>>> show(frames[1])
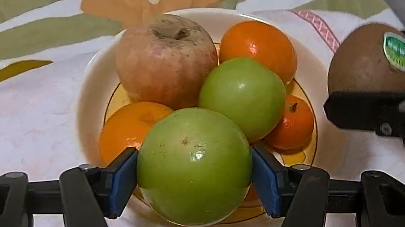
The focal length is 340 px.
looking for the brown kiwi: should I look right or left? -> right
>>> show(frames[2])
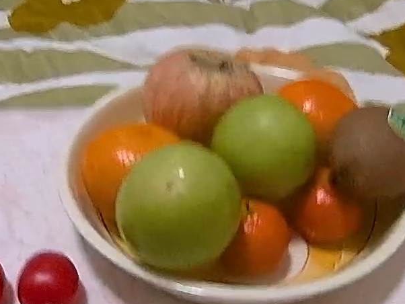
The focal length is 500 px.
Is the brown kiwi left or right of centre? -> right
